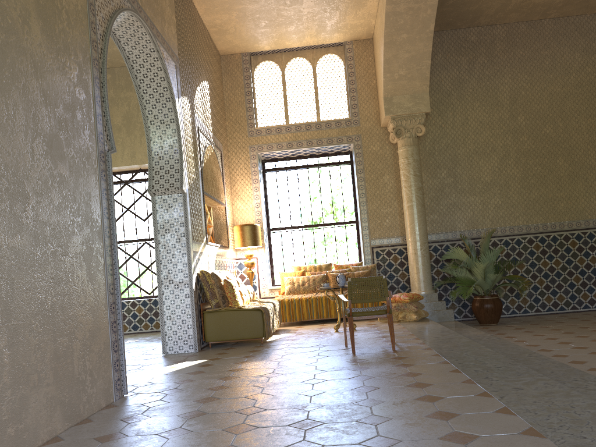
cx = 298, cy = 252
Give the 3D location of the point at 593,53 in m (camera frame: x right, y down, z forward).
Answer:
(8.35, -5.62, 14.54)

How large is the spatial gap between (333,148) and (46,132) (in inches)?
427

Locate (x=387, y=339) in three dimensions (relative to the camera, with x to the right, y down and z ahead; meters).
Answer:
(1.65, 1.61, 9.52)

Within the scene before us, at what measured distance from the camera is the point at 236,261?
14852 mm

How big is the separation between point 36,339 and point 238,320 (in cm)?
571

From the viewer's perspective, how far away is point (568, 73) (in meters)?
14.6

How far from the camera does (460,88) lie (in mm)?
14761

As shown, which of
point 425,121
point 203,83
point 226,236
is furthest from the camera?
point 425,121

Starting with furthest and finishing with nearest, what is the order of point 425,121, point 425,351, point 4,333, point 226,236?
point 425,121 > point 226,236 > point 425,351 > point 4,333

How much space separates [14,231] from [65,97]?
74.5 inches

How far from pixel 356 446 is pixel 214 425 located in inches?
59.9

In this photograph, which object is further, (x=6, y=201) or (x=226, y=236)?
(x=226, y=236)

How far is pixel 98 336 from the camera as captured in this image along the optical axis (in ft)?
19.4

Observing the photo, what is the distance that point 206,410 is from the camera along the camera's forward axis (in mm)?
5413

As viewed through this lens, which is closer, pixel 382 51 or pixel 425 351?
pixel 425 351

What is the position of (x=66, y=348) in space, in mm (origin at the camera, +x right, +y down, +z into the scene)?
(-2340, 977, 5213)

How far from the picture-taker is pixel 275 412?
5.08m

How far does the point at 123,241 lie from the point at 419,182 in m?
9.01

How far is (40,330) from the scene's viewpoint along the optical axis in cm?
478

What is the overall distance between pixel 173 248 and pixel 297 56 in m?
8.22

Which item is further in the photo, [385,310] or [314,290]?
[314,290]

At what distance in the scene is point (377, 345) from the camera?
351 inches

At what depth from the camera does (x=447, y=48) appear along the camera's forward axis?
14.8m
